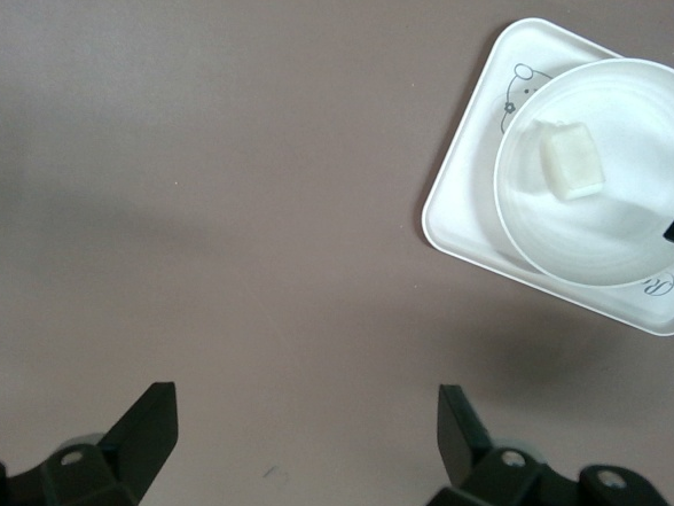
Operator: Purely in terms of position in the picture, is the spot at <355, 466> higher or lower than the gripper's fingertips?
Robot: Lower.
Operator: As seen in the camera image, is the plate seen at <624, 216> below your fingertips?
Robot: Nope.
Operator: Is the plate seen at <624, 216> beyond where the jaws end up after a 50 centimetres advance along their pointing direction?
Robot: Nope.
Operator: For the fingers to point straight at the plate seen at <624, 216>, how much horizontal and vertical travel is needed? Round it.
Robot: Right by 29 centimetres; up by 6 centimetres.
